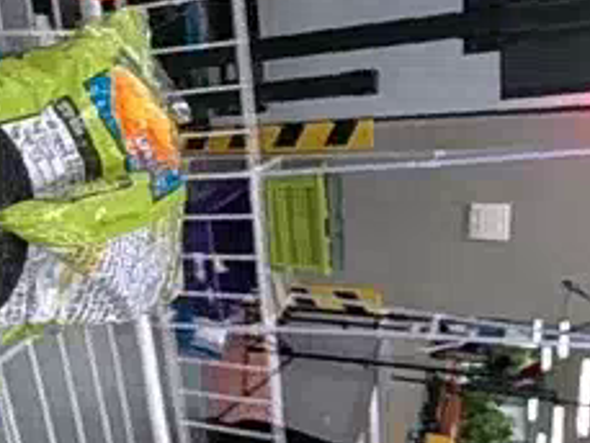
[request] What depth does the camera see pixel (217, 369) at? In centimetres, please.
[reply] Roughly 260.8 centimetres
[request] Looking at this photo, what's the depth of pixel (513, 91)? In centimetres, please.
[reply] Roughly 122.0 centimetres
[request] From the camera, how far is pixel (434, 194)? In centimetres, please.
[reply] Roughly 199.1 centimetres
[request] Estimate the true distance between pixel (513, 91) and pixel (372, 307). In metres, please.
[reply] Roughly 1.126 metres
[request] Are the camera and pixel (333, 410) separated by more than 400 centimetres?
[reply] No
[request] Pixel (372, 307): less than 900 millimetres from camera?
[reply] No
